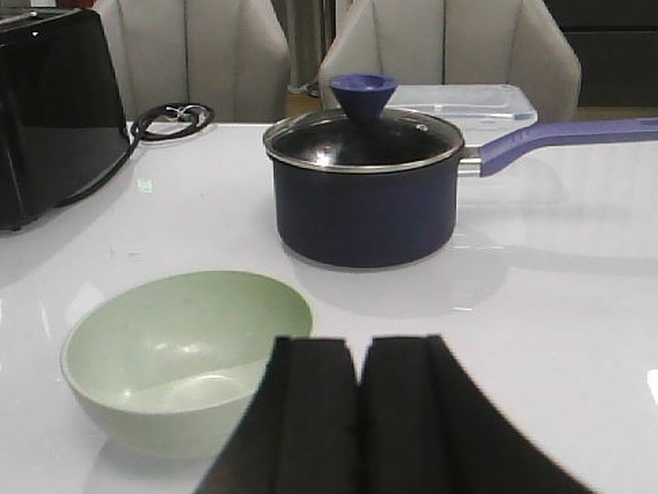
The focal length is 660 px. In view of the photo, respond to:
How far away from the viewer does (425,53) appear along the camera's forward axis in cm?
132.2

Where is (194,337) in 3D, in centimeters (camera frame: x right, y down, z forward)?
(-8.9, 5.9, 44.7)

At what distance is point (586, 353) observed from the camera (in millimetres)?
438

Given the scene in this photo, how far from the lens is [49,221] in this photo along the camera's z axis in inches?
25.55

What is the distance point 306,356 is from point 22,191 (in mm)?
578

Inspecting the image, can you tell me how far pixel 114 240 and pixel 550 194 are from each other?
16.84 inches

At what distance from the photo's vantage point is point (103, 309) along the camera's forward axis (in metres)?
0.402

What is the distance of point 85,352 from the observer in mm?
382

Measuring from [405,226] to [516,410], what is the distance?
0.601 ft

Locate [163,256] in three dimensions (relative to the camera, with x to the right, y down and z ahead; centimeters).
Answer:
(-14.2, 0.8, 57.8)

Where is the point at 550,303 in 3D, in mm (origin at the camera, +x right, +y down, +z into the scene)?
(163, 42, 493)

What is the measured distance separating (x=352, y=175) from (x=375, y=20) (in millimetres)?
893

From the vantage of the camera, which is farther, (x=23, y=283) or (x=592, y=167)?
(x=592, y=167)

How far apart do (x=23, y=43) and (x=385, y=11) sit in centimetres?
84.7

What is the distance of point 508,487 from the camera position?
77 mm

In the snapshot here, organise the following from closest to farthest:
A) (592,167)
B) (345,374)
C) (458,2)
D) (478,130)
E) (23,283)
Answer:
(345,374), (23,283), (478,130), (592,167), (458,2)

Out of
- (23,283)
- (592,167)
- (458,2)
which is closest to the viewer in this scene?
(23,283)

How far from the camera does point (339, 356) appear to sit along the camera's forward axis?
106mm

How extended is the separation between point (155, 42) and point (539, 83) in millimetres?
874

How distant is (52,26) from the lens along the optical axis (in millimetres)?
642

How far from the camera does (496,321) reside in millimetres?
473

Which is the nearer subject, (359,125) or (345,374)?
(345,374)

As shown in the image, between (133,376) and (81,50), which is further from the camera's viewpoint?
(81,50)
